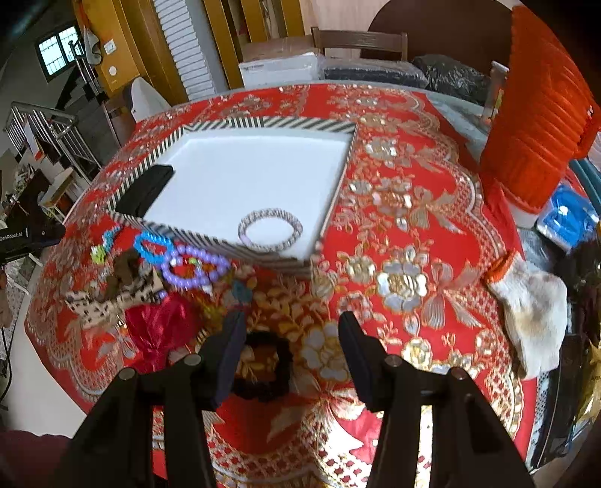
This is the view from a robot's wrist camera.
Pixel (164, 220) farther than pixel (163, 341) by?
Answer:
4.1 in
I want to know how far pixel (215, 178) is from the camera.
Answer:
11.7 in
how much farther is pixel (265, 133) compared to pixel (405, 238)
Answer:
4.9 in
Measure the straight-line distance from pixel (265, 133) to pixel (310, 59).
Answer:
17.5 in
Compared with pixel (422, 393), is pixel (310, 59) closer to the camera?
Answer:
no
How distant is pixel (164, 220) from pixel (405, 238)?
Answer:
11.4 in
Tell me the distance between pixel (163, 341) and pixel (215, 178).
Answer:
8.8 in
